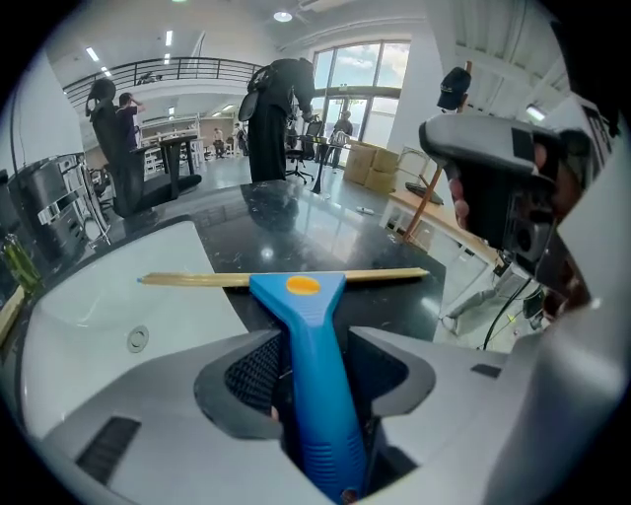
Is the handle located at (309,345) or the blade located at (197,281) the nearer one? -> the handle
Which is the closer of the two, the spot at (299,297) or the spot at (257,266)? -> the spot at (299,297)
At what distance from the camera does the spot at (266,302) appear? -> around 11.9 centimeters
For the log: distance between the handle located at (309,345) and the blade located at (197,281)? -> around 13.4 centimeters
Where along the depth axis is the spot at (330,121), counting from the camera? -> around 394.4 centimeters
